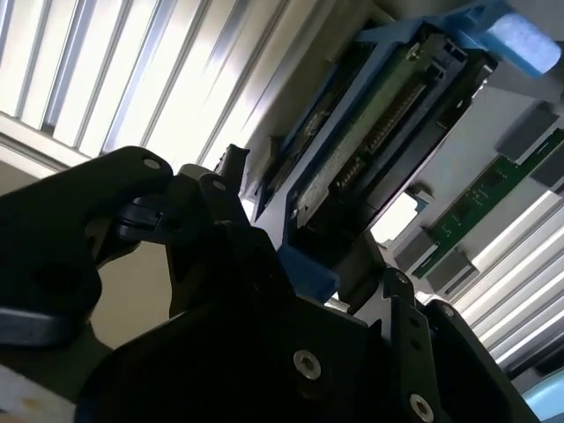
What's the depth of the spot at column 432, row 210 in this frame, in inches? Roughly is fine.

10 in.

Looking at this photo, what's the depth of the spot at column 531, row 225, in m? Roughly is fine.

0.28 m.

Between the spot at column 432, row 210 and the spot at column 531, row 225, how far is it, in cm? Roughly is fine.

9 cm.

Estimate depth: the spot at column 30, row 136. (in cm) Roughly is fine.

25 cm.

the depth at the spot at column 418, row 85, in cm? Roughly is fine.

8 cm.

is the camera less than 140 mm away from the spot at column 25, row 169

No.

